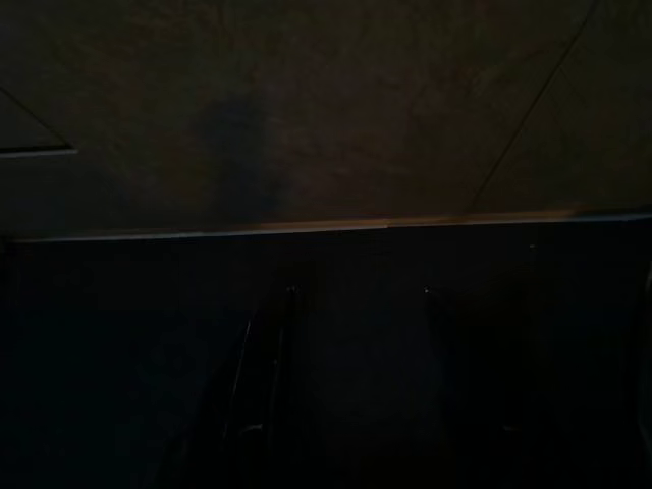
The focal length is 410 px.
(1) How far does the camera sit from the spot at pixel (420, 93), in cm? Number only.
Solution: 38.6
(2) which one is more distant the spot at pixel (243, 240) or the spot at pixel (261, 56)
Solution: spot at pixel (243, 240)
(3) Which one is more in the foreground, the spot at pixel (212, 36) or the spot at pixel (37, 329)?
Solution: spot at pixel (212, 36)
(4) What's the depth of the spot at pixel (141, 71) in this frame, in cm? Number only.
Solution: 35.9
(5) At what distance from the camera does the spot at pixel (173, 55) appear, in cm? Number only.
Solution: 34.2
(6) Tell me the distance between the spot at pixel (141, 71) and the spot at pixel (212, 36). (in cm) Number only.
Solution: 8.2
